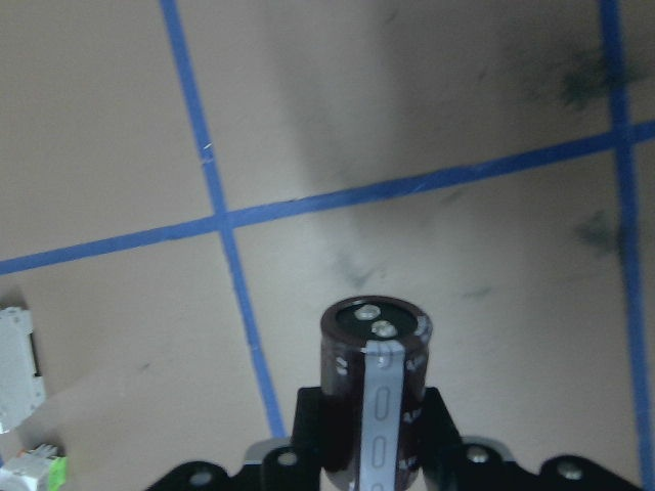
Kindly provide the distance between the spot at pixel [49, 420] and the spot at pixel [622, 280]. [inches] Looks like 16.6 inches.
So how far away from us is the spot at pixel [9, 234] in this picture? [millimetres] About 335 millimetres from the camera.
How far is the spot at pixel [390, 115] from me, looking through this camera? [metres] About 0.283 metres.
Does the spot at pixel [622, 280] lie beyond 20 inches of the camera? No.
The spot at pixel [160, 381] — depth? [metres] The spot at pixel [160, 381] sits about 0.345 metres away.
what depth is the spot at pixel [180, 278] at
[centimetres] That's 32.5 centimetres.
